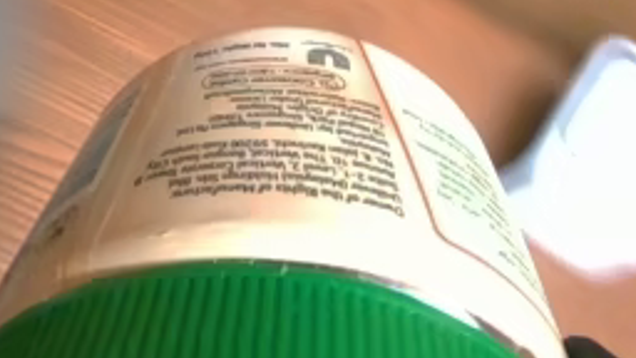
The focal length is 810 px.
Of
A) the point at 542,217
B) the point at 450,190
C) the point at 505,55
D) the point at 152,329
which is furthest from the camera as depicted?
the point at 505,55

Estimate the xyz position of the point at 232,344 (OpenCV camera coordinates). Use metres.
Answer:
(-0.007, 0.014, 0.069)

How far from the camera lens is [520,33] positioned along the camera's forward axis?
65.3 centimetres

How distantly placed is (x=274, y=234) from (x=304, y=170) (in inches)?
0.42

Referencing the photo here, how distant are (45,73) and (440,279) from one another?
46.5cm

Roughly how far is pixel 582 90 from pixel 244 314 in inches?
21.45

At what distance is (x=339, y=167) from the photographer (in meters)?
0.09

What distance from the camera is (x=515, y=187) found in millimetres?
583

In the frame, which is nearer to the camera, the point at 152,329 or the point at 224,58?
the point at 152,329

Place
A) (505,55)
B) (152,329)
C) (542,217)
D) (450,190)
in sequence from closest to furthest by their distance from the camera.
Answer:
(152,329)
(450,190)
(542,217)
(505,55)

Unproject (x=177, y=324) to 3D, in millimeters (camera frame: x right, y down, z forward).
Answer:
(-12, 12, 71)

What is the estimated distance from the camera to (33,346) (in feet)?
0.24

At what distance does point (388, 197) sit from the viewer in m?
0.09

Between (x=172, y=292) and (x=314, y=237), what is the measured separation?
0.01m

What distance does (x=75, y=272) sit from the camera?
79mm

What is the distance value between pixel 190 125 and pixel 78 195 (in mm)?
15

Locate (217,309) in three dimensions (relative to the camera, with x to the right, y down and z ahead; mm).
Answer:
(-9, 11, 71)

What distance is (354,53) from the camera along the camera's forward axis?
0.367ft

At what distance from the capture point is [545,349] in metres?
0.09

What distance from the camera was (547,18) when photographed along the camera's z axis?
0.63 meters

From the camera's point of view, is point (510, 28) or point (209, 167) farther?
point (510, 28)

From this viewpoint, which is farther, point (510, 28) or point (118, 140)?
point (510, 28)
